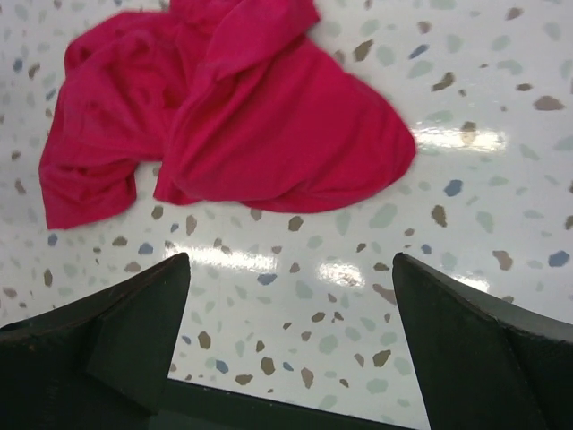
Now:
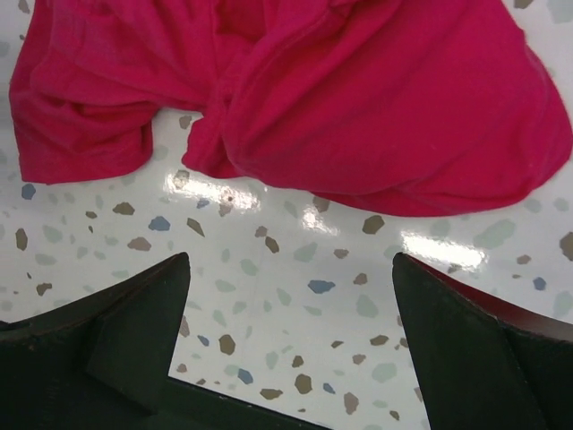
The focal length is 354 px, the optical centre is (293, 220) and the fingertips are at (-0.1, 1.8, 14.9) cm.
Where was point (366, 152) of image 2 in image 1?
[267, 166]
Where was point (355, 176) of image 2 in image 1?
[264, 184]
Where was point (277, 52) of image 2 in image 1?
[192, 112]
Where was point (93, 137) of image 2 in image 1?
[93, 189]
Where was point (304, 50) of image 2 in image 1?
[209, 108]
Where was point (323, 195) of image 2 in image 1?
[251, 205]
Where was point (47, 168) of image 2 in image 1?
[63, 217]
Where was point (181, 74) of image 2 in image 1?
[144, 137]
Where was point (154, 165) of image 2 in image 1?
[138, 205]
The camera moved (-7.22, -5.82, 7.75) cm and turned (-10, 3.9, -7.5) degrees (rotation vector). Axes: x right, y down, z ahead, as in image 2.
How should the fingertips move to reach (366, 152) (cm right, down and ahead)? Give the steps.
Match in image 1: (267, 166)
Lens distortion: small
Corrected for the turn = (267, 166) rotated by (10, -3.9, 7.5) degrees = (253, 95)
Parallax in x = 253 - 366 = -113 px
Pixels from centre = 253 - 293 = -40 px
Depth = (focal length * move right - pixels from centre * move ahead) / parallax = (354 * (-7.22) - (-40) * 7.75) / (-113) = (-2555.88 - (-310)) / (-113) = -2245.88 / (-113) = 19.9 cm
Right of the camera = (x - centre x) * depth / focal length = (366 - 293) * 19.9 / 354 = 4.1 cm
Down from the camera = (y - centre y) * depth / focal length = (152 - 220) * 19.9 / 354 = -3.8 cm
From the fingertips = (right, down, depth) - fingertips = (4.1, -3.8, 19.9) - (-0.1, 1.8, 14.9) = (4.2, -5.6, 5.0) cm
Would the fingertips close on that exact spot? no
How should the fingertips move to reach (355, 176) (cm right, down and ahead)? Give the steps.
Match in image 1: (264, 184)
Lens distortion: small
Corrected for the turn = (264, 184) rotated by (10, -3.9, 7.5) degrees = (247, 114)
Parallax in x = 247 - 355 = -108 px
Pixels from centre = 247 - 293 = -46 px
Depth = (focal length * move right - pixels from centre * move ahead) / parallax = (354 * (-7.22) - (-46) * 7.75) / (-108) = (-2555.88 - (-356.5)) / (-108) = -2199.38 / (-108) = 20.4 cm
Right of the camera = (x - centre x) * depth / focal length = (355 - 293) * 20.4 / 354 = 3.6 cm
Down from the camera = (y - centre y) * depth / focal length = (176 - 220) * 20.4 / 354 = -2.5 cm
From the fingertips = (right, down, depth) - fingertips = (3.6, -2.5, 20.4) - (-0.1, 1.8, 14.9) = (3.7, -4.3, 5.5) cm
Would the fingertips close on that exact spot? no
